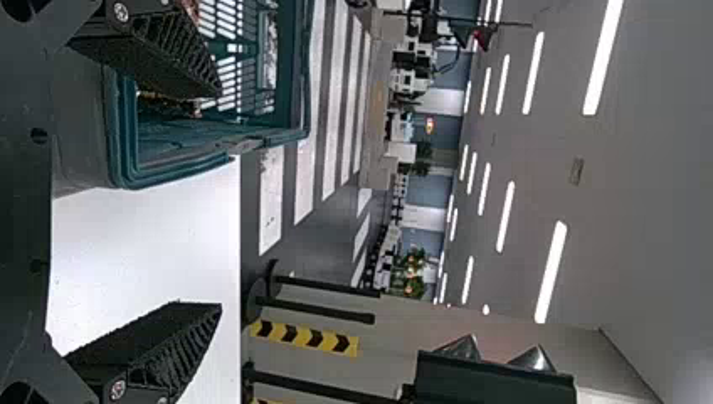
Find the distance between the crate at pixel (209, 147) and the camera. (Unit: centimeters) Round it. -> 27 centimeters
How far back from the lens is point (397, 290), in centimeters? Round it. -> 1035 centimeters
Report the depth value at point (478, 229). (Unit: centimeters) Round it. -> 838 centimeters
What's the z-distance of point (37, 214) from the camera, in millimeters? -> 124 millimeters
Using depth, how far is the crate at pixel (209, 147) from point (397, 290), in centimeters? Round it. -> 1049 centimeters
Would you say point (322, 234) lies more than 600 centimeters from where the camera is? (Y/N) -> N
